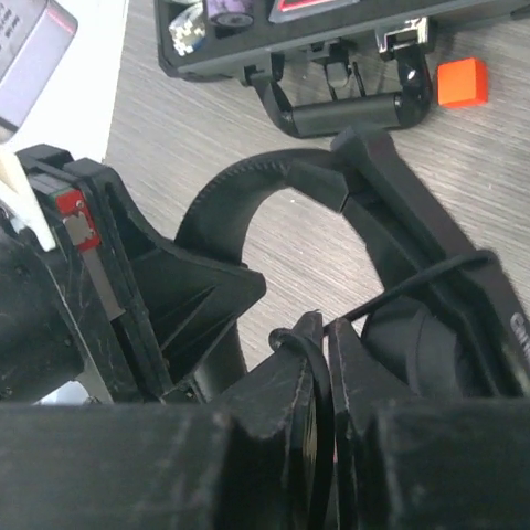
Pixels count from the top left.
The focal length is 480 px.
[request] If the small orange cube near <459, 80> is ranked as more distant from the camera than the black ear cup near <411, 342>, is that ranking wrong or correct?
[A] wrong
[B] correct
[reply] B
[request] Suppose the small orange cube near <459, 80> moved straight down the image without any sideways drift. Would it end up in the left half of the frame?
[A] yes
[B] no
[reply] B
[request] With x growing to the right, is centre_x minus the black ear cup's x greater than zero?
[A] yes
[B] no
[reply] B
